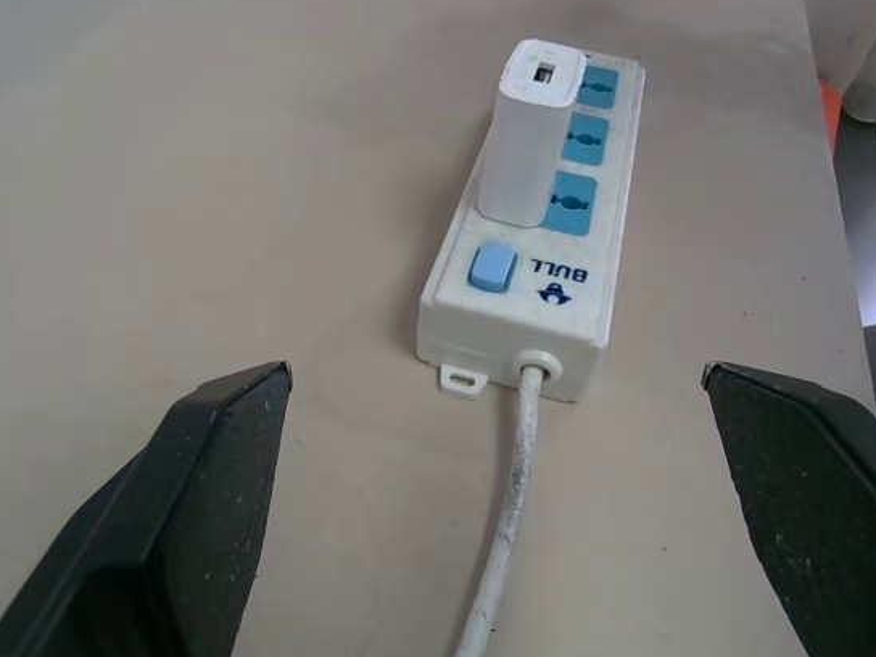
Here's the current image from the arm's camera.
The length of the white charger is what? Answer in a sentence.
It's about 5.5 cm long.
How wide is the white charger from the gripper's point of view? Tell me briefly.
Somewhere near 2.2 cm.
What is the depth value of the white charger? Tell me briefly.
About 18.0 cm from the camera.
